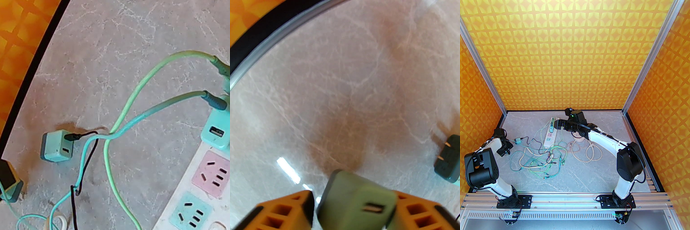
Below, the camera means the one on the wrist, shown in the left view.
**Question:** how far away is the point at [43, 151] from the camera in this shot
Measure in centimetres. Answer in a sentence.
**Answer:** The distance between the camera and the point at [43, 151] comes out to 47.1 centimetres.

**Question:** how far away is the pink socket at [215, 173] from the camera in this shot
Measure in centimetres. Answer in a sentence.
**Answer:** The distance between the camera and the pink socket at [215, 173] comes out to 27.4 centimetres.

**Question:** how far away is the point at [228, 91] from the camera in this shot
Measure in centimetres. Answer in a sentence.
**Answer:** The distance between the camera and the point at [228, 91] comes out to 23.9 centimetres.

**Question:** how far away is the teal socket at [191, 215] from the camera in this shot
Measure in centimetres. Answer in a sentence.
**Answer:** The distance between the camera and the teal socket at [191, 215] comes out to 27.6 centimetres.

